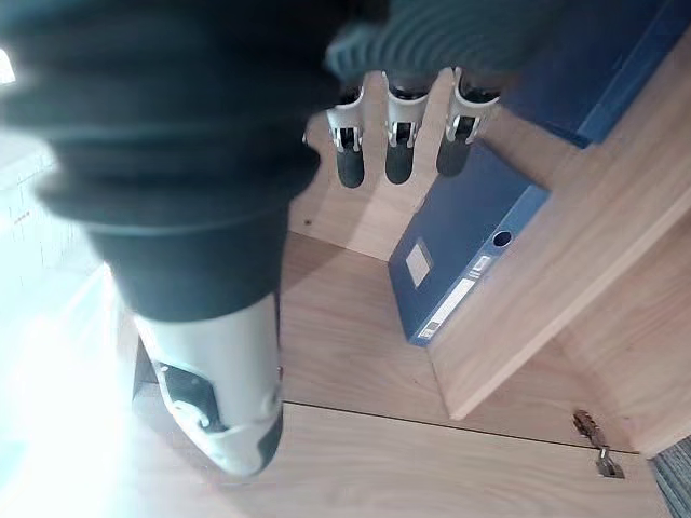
the surface at (112, 19) depth from viewpoint: 3.8 centimeters
the surface at (292, 151) depth from viewpoint: 6.2 centimeters
the surface at (144, 111) depth from viewpoint: 4.4 centimeters
